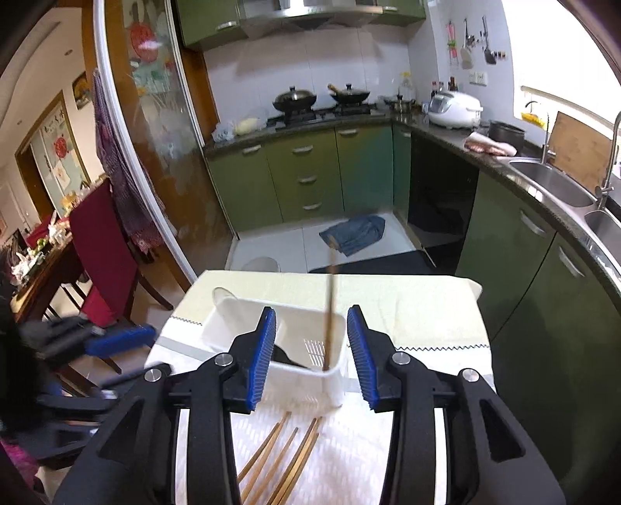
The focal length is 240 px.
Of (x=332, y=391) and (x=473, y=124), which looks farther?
(x=473, y=124)

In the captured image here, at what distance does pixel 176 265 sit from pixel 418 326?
141.4cm

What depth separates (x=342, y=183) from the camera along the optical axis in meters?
1.645

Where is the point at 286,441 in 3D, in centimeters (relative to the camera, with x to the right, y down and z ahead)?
(-2.9, 24.5, 24.6)

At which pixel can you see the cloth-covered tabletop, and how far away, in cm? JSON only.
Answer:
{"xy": [408, 310], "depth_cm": 37.2}

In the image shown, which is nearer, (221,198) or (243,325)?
(243,325)

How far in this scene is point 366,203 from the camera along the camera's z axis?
178.0cm

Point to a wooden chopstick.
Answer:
(330, 310)

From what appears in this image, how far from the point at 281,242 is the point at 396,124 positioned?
118.5 centimetres

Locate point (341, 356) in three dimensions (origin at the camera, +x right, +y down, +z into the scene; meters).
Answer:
(0.026, 0.080, 0.180)

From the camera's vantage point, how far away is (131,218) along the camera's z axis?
98.4 cm

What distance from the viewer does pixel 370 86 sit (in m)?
1.605

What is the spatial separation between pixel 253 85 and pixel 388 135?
1156 millimetres

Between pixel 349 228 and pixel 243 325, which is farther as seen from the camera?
pixel 349 228

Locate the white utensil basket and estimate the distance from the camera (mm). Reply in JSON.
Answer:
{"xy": [217, 322], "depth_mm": 238}

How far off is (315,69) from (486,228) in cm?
173.3

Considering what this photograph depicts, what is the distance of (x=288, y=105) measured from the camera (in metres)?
1.404

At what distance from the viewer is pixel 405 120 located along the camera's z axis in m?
1.228

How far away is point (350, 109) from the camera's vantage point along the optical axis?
4.841ft

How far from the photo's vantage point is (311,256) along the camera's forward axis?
1640mm
